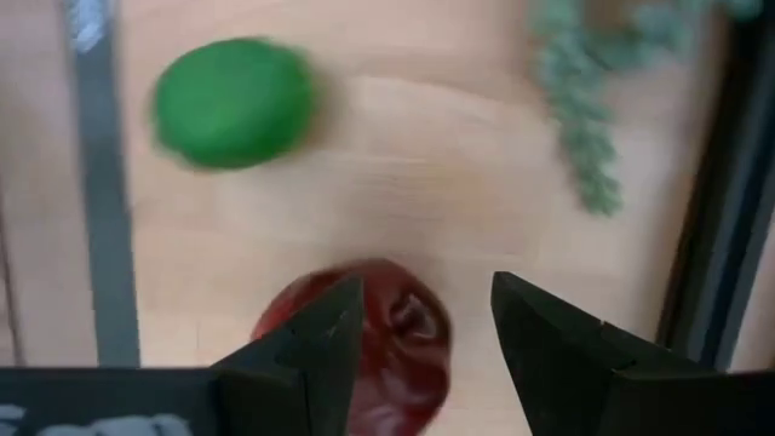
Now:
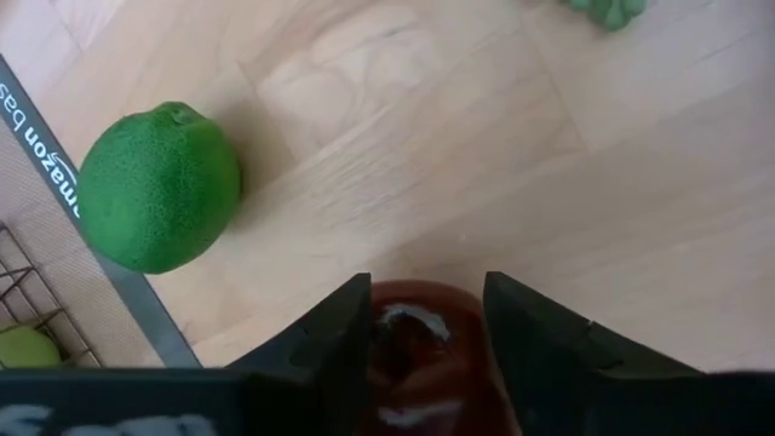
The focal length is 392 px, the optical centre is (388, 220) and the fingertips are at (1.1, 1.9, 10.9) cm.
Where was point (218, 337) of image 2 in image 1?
[172, 230]
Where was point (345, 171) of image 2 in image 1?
[378, 179]
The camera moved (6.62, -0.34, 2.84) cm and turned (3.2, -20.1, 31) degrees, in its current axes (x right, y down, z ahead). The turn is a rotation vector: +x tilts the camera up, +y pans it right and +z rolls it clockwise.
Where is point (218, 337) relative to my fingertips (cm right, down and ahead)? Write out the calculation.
Same point in image 1: (172, 230)
Lens distortion: small
With the camera's turn undone = (172, 230) rotated by (-3.2, 20.1, -31) degrees = (357, 314)
Parallax in x = 357 - 218 = 139 px
Pixels from centre = 357 - 388 = -31 px
Depth = (focal length × move right - pixels from centre × move ahead) / parallax = (392 × 6.62 - (-31) × 2.84) / 139 = (2595.04 - (-88.04)) / 139 = 2683.08 / 139 = 19.3 cm
Right of the camera = (x - centre x) × depth / focal length = (218 - 388) × 19.3 / 392 = -8.4 cm
Down from the camera = (y - centre y) × depth / focal length = (337 - 220) × 19.3 / 392 = 5.8 cm
From the fingertips = (right, down, depth) - fingertips = (-8.4, 5.8, 19.3) - (1.1, 1.9, 10.9) = (-9.5, 3.9, 8.4) cm
Between the fingers? no
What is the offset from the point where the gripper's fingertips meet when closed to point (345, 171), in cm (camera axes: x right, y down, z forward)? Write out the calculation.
Same point in image 1: (378, 179)
Lens distortion: small
With the camera's turn undone = (378, 179) rotated by (-3.2, 20.1, -31) degrees = (498, 173)
Parallax in x = 498 - 345 = 153 px
Pixels from centre = 498 - 388 = 110 px
Depth = (focal length × move right - pixels from centre × move ahead) / parallax = (392 × 6.62 - 110 × 2.84) / 153 = (2595.04 - 312.4) / 153 = 2282.64 / 153 = 14.9 cm
Right of the camera = (x - centre x) × depth / focal length = (345 - 388) × 14.9 / 392 = -1.6 cm
Down from the camera = (y - centre y) × depth / focal length = (171 - 220) × 14.9 / 392 = -1.9 cm
From the fingertips = (right, down, depth) - fingertips = (-1.6, -1.9, 14.9) - (1.1, 1.9, 10.9) = (-2.7, -3.8, 4.0) cm
Between the fingers? no
